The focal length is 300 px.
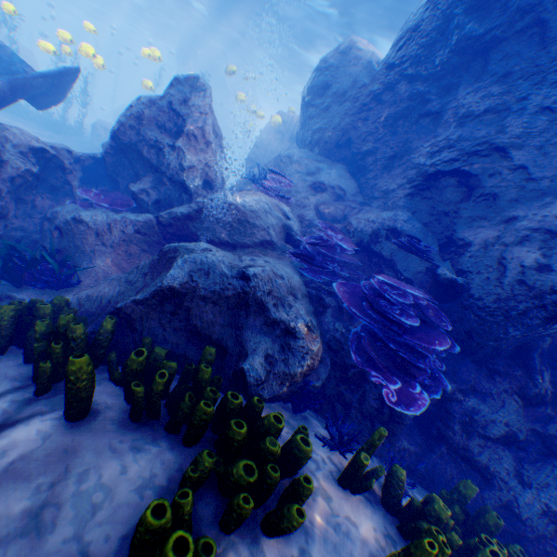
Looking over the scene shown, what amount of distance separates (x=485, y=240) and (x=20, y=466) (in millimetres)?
6463

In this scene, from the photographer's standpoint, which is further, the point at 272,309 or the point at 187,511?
the point at 272,309

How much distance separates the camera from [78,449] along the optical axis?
2338 millimetres

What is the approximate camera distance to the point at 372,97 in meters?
7.99

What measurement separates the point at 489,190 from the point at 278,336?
4.85 m

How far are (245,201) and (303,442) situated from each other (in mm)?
4622

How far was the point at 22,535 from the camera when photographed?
6.02 feet

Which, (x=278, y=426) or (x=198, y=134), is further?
(x=198, y=134)

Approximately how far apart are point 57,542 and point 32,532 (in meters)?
0.17

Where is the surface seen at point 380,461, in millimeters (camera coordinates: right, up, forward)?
(1531, -2742, 4552)

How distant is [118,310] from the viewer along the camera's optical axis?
3568mm

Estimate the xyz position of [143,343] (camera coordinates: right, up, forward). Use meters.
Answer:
(-1.57, -0.75, 3.45)

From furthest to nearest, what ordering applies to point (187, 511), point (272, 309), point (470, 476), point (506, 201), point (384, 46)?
point (384, 46), point (506, 201), point (470, 476), point (272, 309), point (187, 511)

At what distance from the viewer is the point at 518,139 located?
17.3 ft

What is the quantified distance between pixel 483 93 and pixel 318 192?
4.09 metres

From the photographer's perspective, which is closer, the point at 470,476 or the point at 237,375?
the point at 237,375

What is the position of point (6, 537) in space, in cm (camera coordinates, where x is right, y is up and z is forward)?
(-164, -155, 181)

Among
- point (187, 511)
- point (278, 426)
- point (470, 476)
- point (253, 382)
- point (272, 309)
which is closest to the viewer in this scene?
point (187, 511)

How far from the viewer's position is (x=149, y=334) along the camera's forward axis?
371 centimetres

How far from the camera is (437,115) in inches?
261

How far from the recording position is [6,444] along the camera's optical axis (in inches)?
88.6

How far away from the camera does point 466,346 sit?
4.79 m

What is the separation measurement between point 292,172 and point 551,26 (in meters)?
6.05
